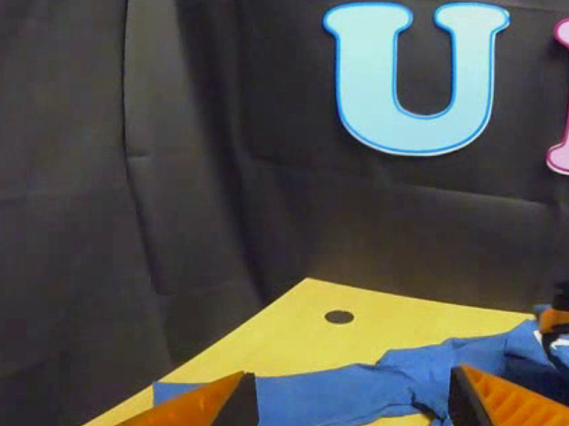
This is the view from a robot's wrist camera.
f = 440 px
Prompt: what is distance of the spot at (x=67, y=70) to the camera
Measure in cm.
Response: 76.1 cm.

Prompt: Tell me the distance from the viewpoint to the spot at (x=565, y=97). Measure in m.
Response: 0.579 m.

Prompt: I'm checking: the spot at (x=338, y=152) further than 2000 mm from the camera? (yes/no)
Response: No.

